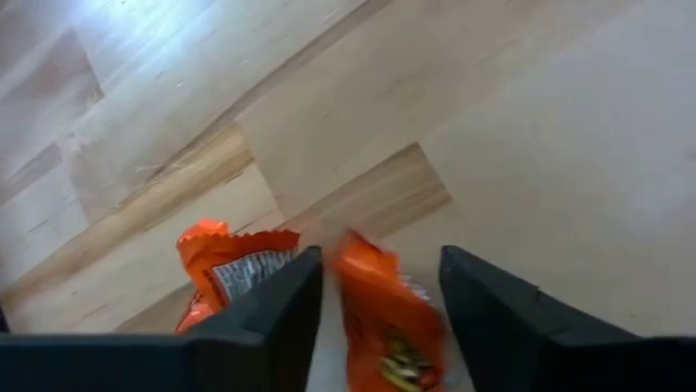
<question>What's the distance from my viewpoint to the orange wrapper at (x=393, y=322)? A rough figure will do.</question>
<answer>9 centimetres</answer>
